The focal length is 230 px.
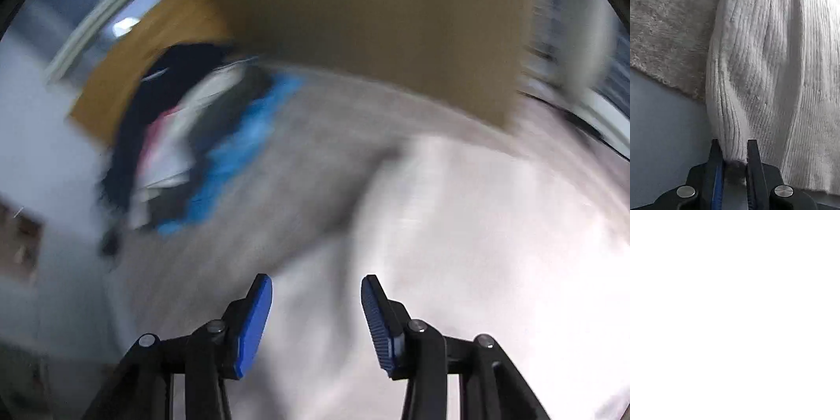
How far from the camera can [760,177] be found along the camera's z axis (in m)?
0.09

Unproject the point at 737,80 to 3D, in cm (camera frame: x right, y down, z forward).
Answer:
(0.2, -1.6, 14.6)

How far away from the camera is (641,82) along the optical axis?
13.0 cm

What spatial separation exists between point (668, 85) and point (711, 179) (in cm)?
6.9

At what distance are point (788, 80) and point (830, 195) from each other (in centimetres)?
9.5

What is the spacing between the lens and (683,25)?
0.499ft

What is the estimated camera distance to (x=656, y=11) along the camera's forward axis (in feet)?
0.48

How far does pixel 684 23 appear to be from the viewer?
6.01 inches

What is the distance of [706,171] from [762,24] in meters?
0.12

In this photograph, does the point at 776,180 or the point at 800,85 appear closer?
the point at 776,180

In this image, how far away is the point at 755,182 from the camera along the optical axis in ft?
0.30

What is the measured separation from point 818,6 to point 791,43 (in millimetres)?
74

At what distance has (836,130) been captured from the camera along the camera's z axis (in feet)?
0.58

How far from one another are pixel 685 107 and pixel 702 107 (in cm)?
1.0

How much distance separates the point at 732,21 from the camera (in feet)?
0.51

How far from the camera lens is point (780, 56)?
0.17 m

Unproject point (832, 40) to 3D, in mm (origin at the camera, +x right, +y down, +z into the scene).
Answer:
(98, -63, 210)

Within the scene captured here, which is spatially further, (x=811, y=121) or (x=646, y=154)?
(x=811, y=121)

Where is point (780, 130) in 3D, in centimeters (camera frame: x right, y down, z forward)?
(3.0, 1.7, 15.2)

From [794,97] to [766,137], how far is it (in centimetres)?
3.8

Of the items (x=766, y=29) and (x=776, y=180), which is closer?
(x=776, y=180)
